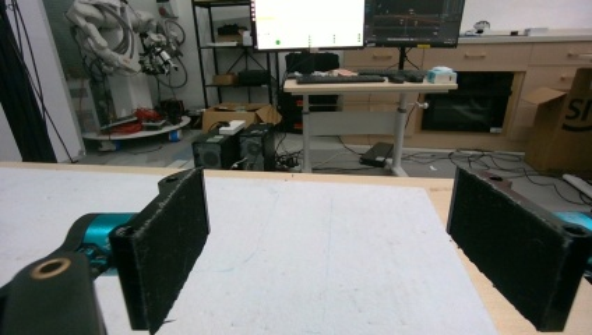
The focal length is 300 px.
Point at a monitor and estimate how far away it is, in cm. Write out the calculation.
Position in the image: (305, 24)
Edge pixels: (252, 25), (363, 25)
Apparent span = 363 - 252 = 111 px
Real span ≈ 60.9 cm
Distance from the camera = focal length · real span / apparent span = 300 · 60.9 / 111 = 164.6 cm
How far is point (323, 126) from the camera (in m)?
1.916
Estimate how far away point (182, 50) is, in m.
3.347
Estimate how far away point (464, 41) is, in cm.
222.8
